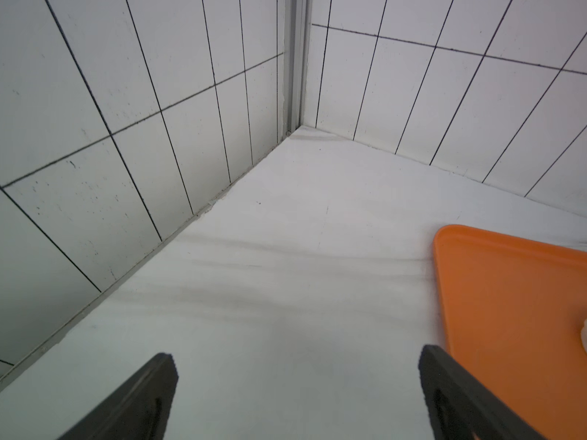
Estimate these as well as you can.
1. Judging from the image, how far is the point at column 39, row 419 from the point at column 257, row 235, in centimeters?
20.8
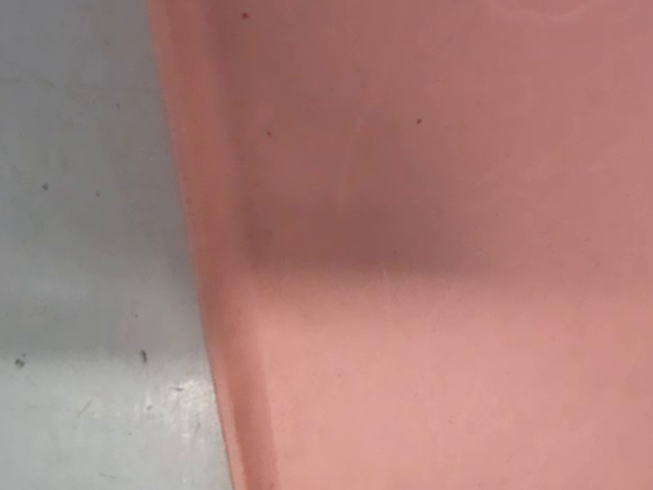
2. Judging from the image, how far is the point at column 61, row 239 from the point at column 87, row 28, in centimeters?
3.8
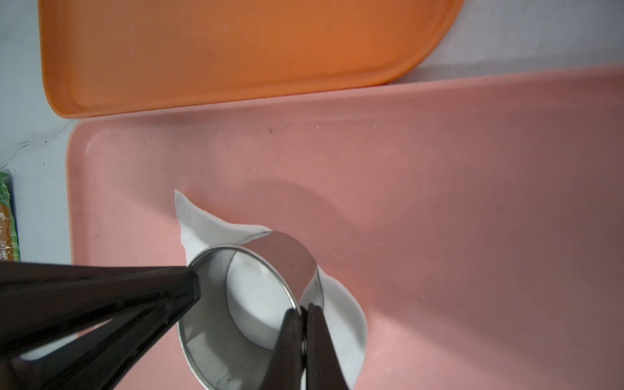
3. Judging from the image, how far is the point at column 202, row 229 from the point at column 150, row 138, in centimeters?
8.4
